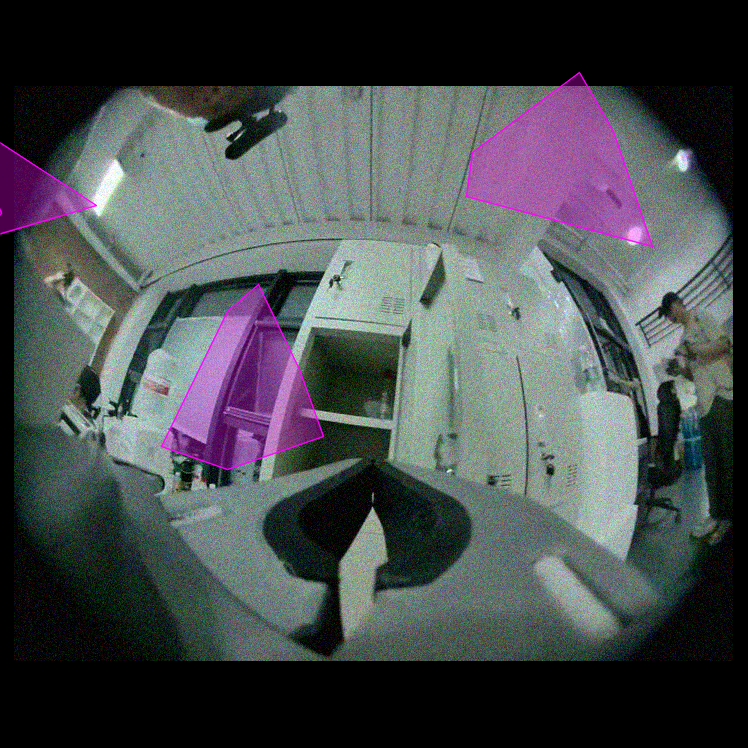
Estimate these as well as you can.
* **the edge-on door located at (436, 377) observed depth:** 0.21 m
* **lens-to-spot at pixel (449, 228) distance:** 1.24 m
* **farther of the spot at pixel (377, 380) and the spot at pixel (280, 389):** the spot at pixel (377, 380)
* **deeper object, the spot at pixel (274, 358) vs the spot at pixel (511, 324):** the spot at pixel (274, 358)
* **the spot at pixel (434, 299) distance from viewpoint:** 0.26 m
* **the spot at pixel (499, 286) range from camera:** 0.52 m
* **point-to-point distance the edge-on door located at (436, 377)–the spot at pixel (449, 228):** 1.84 m
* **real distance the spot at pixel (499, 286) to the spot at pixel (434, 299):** 0.51 m
